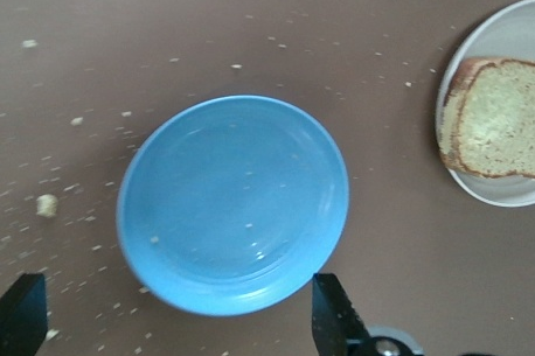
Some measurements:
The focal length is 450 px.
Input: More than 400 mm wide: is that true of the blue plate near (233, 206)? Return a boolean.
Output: False
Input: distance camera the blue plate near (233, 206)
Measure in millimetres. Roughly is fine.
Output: 397 mm.
